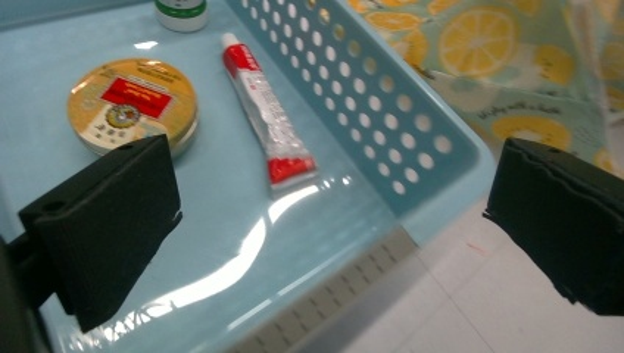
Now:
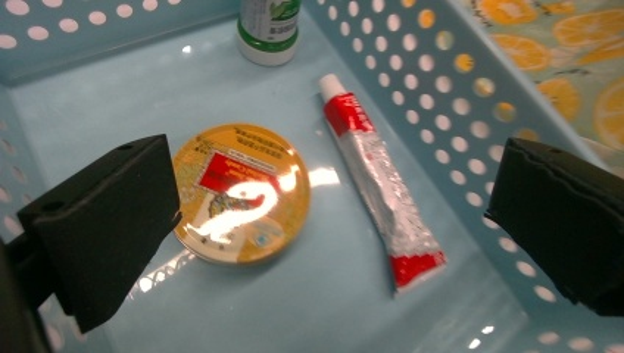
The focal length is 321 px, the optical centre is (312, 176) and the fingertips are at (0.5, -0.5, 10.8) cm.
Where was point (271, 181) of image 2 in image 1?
[162, 98]
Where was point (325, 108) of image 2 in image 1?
[223, 56]
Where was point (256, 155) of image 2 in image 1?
[152, 80]
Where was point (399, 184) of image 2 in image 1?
[277, 107]
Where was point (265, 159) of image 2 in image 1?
[160, 83]
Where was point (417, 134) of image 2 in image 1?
[300, 75]
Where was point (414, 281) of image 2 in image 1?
[286, 180]
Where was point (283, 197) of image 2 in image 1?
[171, 109]
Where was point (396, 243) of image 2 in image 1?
[270, 148]
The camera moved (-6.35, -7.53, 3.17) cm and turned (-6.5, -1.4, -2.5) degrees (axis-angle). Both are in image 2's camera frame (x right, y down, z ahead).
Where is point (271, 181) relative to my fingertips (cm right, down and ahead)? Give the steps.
In image 1: (162, 98)
Lens distortion: small
Without the rotation = (162, 98) rotated by (6.5, 1.4, 2.5) degrees = (171, 53)
Parallax in y = 53 - 181 = -128 px
Pixels from centre = 53 - 176 = -123 px
Depth = (focal length * move down - pixels from centre * move ahead) / parallax = (321 * (-7.53) - (-123) * 3.17) / (-128) = (-2417.13 - (-389.91)) / (-128) = -2027.22 / (-128) = 15.8 cm
Right of the camera = (x - centre x) * depth / focal length = (271 - 312) * 15.8 / 321 = -2.0 cm
Down from the camera = (y - centre y) * depth / focal length = (181 - 176) * 15.8 / 321 = 0.2 cm
From the fingertips = (right, down, depth) - fingertips = (-2.0, 0.2, 15.8) - (0.5, -0.5, 10.8) = (-2.5, 0.7, 5.0) cm
If I closed now, would that point be between the fingertips? no
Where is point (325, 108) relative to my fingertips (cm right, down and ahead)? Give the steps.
In image 1: (223, 56)
Lens distortion: small
Without the rotation = (223, 56) rotated by (6.5, 1.4, 2.5) degrees = (233, 10)
Parallax in y = 10 - 108 = -98 px
Pixels from centre = 10 - 176 = -166 px
Depth = (focal length * move down - pixels from centre * move ahead) / parallax = (321 * (-7.53) - (-166) * 3.17) / (-98) = (-2417.13 - (-526.22)) / (-98) = -1890.91 / (-98) = 19.3 cm
Right of the camera = (x - centre x) * depth / focal length = (325 - 312) * 19.3 / 321 = 0.8 cm
Down from the camera = (y - centre y) * depth / focal length = (108 - 176) * 19.3 / 321 = -4.1 cm
From the fingertips = (right, down, depth) - fingertips = (0.8, -4.1, 19.3) - (0.5, -0.5, 10.8) = (0.3, -3.6, 8.5) cm
If I closed now, would that point be between the fingertips? no
